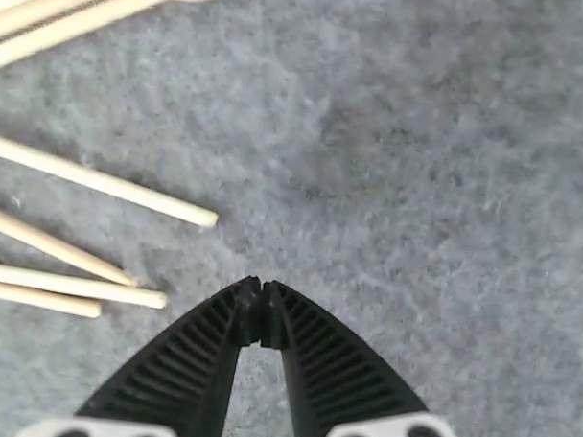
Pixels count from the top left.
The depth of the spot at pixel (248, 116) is 141 millimetres.
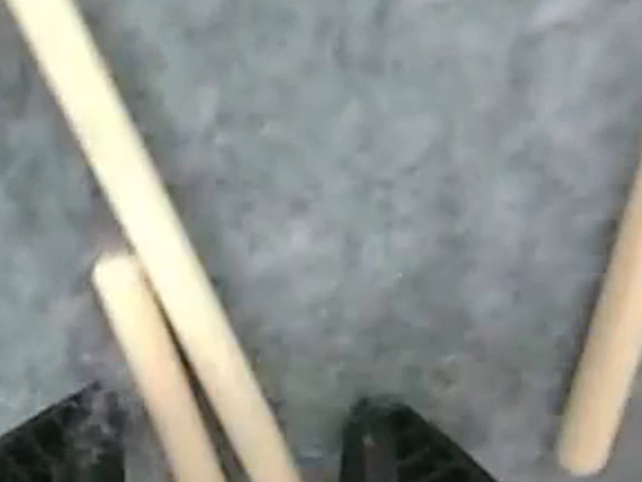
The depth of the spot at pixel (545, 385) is 124 millimetres.
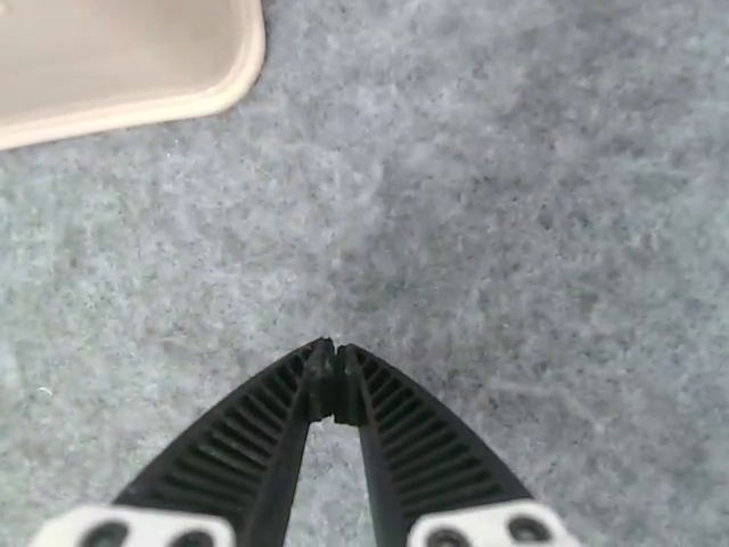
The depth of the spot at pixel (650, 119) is 124 millimetres.
